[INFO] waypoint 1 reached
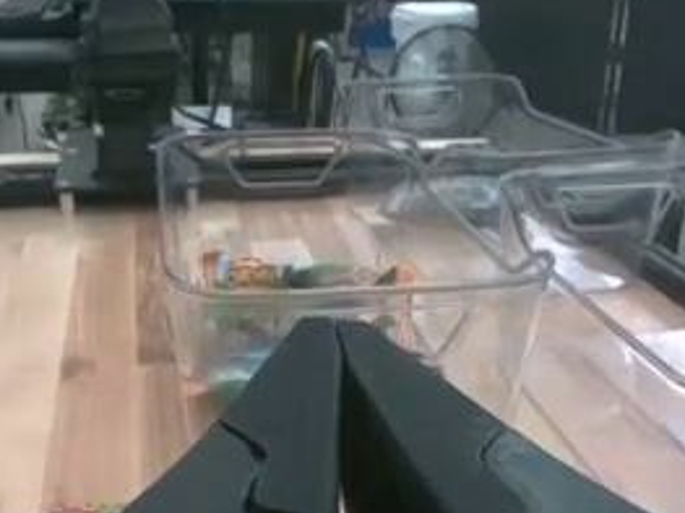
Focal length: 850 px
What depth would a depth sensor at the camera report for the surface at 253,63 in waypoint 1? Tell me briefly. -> I'd estimate 50.4 in.
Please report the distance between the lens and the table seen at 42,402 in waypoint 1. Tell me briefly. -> Maybe 17.3 in.
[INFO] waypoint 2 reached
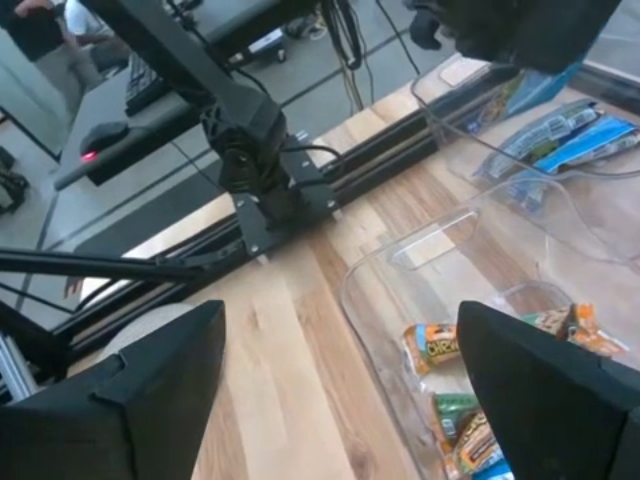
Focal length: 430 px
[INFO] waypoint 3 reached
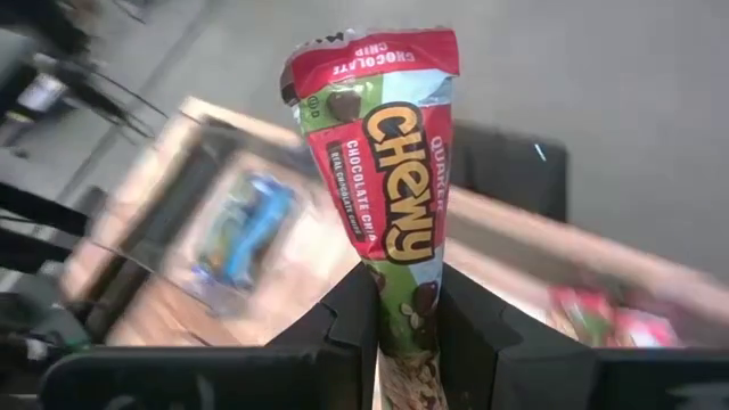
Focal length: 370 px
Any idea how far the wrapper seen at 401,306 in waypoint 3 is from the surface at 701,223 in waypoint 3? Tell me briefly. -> They're about 47.7 in apart.
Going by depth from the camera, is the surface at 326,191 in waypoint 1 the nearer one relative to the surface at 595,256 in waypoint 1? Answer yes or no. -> No.
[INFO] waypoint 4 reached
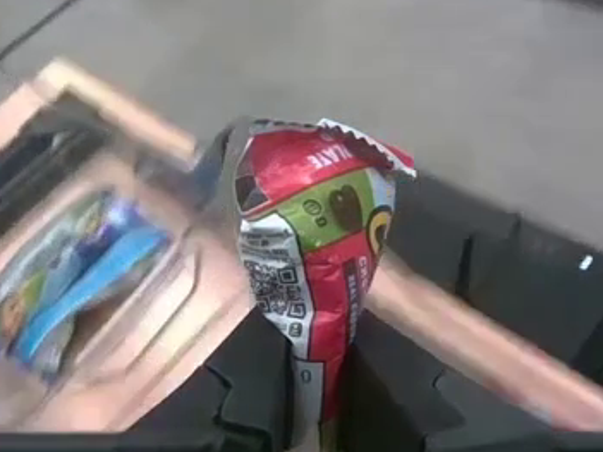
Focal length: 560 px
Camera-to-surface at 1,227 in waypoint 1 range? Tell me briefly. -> Roughly 26.4 in.
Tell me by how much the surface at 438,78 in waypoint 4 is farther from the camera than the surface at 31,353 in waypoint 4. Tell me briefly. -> That's about 49.9 in.
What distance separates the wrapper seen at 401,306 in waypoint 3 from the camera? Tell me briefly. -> The depth is 3.4 in.
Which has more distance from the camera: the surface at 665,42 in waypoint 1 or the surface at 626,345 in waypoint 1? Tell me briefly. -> The surface at 665,42 in waypoint 1 is farther.
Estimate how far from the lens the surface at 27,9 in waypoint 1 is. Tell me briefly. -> I'd estimate 50.4 in.
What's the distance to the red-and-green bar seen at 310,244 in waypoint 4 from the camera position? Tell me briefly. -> It's about 3.2 in away.
